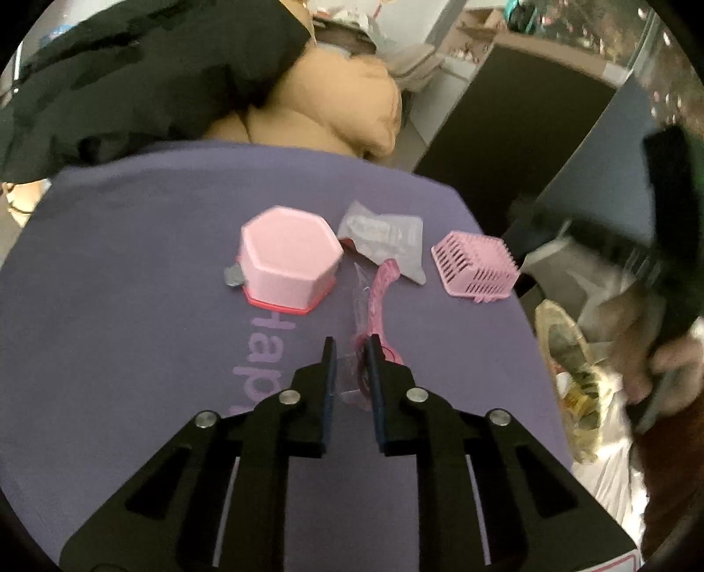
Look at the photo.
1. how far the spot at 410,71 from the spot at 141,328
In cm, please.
The spot at 410,71 and the spot at 141,328 are 215.7 cm apart.
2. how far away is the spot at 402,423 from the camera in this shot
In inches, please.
The depth of the spot at 402,423 is 2.6 in.
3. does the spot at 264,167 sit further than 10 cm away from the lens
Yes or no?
Yes
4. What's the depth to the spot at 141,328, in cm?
The camera is separated from the spot at 141,328 by 12.4 cm.
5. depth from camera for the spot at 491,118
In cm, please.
The spot at 491,118 lies at roughly 47.1 cm from the camera.
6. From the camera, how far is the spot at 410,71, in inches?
The spot at 410,71 sits 59.1 in from the camera.
